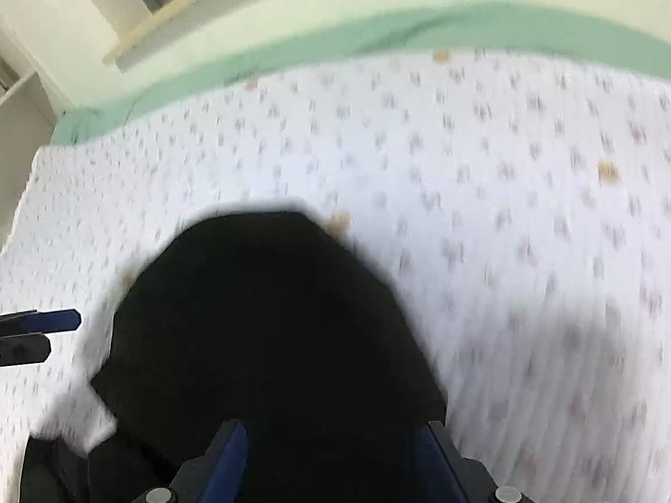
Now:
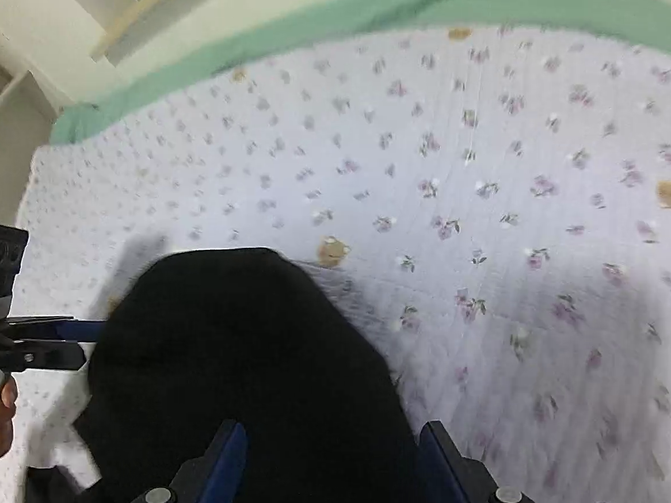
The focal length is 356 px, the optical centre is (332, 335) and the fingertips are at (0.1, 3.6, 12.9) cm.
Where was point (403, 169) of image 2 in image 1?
[395, 166]
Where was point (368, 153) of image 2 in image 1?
[365, 153]
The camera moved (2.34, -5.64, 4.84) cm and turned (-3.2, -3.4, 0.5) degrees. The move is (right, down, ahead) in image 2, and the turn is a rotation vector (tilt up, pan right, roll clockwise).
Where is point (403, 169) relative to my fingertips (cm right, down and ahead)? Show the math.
Same point in image 1: (395, 166)
Lens distortion: too large to triangulate
Depth ~ 27.6 cm
Right of the camera ~ 6.1 cm
Down from the camera ~ -14.2 cm
Offset = (right, down, depth) - fingertips = (6.1, -14.2, 27.6) - (0.1, 3.6, 12.9) = (6.0, -17.8, 14.7) cm
Would closing now pinch that exact spot? no
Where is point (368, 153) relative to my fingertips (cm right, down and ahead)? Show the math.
Same point in image 1: (365, 153)
Lens distortion: too large to triangulate
Depth ~ 29.9 cm
Right of the camera ~ 3.4 cm
Down from the camera ~ -16.9 cm
Offset = (right, down, depth) - fingertips = (3.4, -16.9, 29.9) - (0.1, 3.6, 12.9) = (3.3, -20.5, 17.0) cm
Would closing now pinch that exact spot? no
